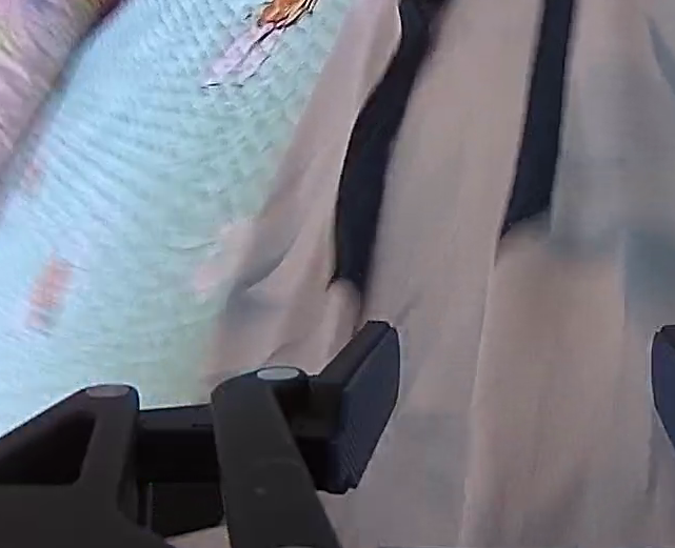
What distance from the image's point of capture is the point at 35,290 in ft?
2.301

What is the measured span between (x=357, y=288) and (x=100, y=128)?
62.3 centimetres

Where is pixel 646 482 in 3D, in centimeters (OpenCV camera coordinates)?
(7.3, 5.3, 17.8)

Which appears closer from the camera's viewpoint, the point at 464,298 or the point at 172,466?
the point at 172,466

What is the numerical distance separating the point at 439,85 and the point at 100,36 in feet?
3.491

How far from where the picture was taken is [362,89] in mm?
402

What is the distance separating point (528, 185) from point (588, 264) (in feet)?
0.171

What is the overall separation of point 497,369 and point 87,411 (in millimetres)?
165

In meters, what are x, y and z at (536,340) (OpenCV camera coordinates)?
(0.058, 0.020, 0.229)

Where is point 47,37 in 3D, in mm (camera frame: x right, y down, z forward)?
(-522, -383, 1264)

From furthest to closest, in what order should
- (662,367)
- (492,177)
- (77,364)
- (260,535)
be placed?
(77,364) > (492,177) > (662,367) > (260,535)

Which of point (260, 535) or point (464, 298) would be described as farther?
point (464, 298)

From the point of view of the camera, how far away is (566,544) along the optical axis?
0.613 ft

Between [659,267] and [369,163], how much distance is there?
17.4cm

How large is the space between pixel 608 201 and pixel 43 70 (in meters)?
1.225

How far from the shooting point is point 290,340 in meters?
0.332

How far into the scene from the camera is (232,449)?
0.273ft

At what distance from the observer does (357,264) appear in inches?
12.71

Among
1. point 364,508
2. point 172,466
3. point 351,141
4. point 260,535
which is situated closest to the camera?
point 260,535

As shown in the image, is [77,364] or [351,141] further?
[77,364]

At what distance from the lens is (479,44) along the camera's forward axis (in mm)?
357

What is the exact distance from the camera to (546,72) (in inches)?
11.86

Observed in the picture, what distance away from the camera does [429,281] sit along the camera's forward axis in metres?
0.291
